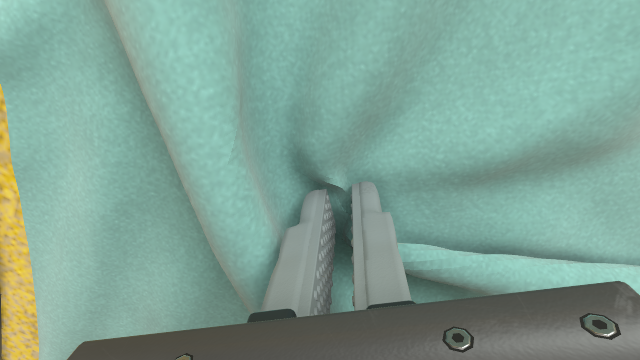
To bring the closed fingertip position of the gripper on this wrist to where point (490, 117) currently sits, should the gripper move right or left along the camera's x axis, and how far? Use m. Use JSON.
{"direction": "right", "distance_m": 0.056}

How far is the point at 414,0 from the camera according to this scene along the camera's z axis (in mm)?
105

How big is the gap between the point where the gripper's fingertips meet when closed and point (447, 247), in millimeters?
56

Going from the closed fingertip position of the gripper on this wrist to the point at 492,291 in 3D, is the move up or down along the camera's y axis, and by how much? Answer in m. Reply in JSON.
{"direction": "down", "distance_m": 0.037}

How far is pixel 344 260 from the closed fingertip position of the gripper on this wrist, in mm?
33

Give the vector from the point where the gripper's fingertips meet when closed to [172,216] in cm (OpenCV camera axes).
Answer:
(-8.4, 0.7, 1.0)

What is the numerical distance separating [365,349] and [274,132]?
0.100m

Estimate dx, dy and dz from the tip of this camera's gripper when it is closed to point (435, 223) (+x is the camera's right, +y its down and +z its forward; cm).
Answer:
(4.4, 0.9, 0.2)

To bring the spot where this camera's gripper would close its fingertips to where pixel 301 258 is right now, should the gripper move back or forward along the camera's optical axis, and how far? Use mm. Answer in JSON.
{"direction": "back", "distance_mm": 48}

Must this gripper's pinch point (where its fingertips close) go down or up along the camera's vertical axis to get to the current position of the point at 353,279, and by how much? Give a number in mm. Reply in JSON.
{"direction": "down", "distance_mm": 17}

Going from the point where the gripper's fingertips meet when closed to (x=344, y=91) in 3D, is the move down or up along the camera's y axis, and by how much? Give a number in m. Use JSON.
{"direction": "up", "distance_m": 0.043}

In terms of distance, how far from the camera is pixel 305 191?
151mm

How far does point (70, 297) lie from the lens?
0.598ft

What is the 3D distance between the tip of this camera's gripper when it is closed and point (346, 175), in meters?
0.015

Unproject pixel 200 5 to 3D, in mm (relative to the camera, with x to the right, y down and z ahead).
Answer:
(-34, -49, 92)

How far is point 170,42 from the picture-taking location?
0.092 metres

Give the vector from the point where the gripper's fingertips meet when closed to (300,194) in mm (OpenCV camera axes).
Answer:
(-20, -5, 0)

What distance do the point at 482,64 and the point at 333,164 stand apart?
0.226 ft

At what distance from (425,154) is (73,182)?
16.3 centimetres

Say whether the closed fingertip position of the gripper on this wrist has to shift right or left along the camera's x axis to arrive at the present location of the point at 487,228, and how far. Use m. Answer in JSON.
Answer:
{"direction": "right", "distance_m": 0.067}
